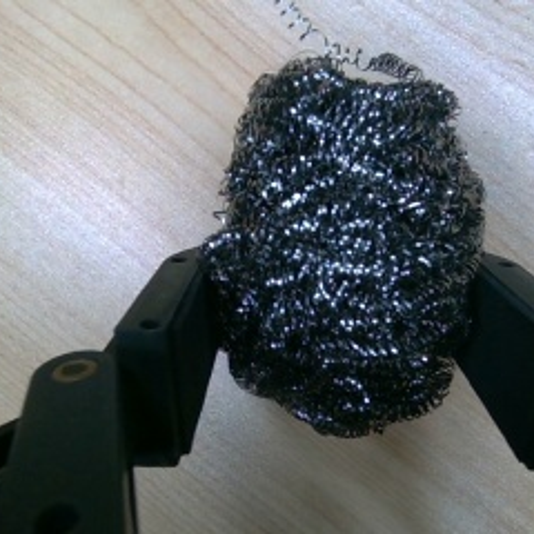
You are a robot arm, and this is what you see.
How about the dark glinting scouring ball seen at (343, 252), does it exceed 7 centimeters across?
nope
Estimate how far from the lens the dark glinting scouring ball seen at (343, 252) is.
about 7.5 centimeters
